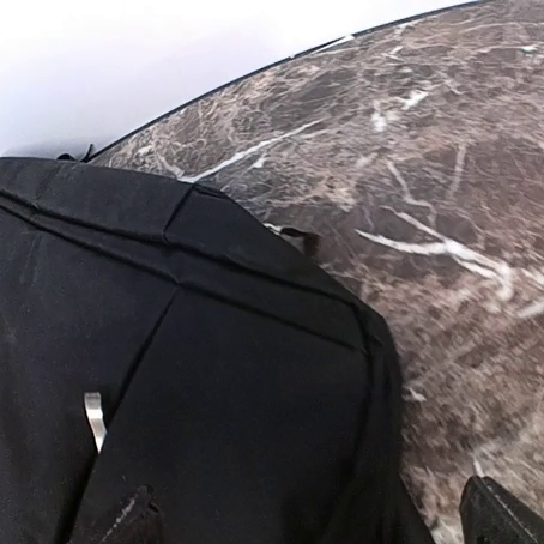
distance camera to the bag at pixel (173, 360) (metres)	0.163
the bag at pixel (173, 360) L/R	left
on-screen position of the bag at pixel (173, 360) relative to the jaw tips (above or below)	above
